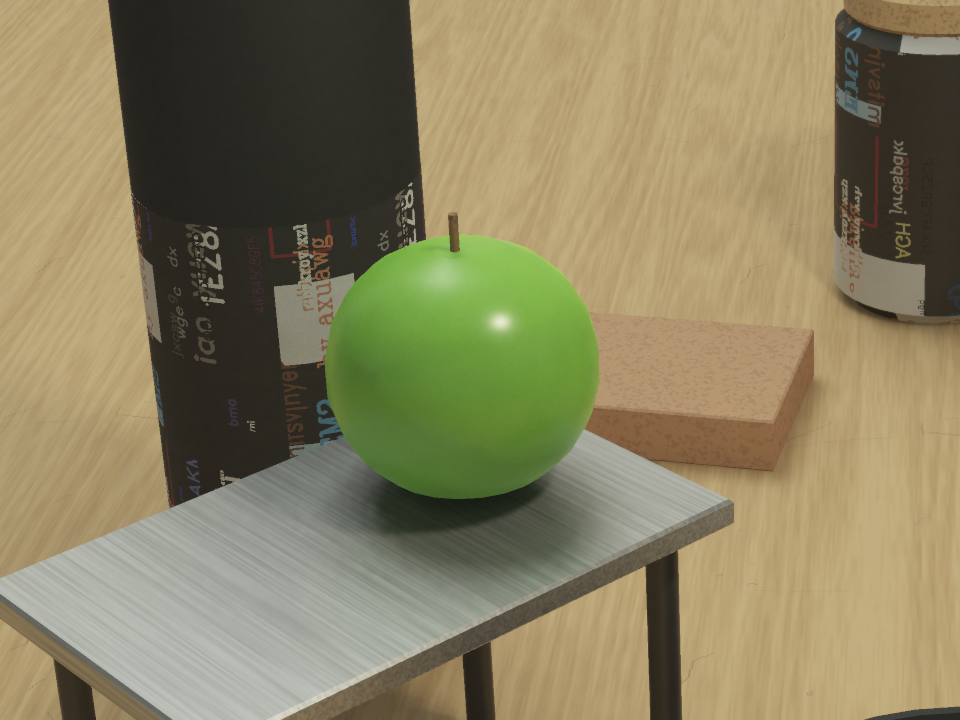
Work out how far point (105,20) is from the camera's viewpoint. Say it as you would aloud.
Fifty-seven inches.

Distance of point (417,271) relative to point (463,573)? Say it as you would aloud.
Three inches.

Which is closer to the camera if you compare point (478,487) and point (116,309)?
Point (478,487).

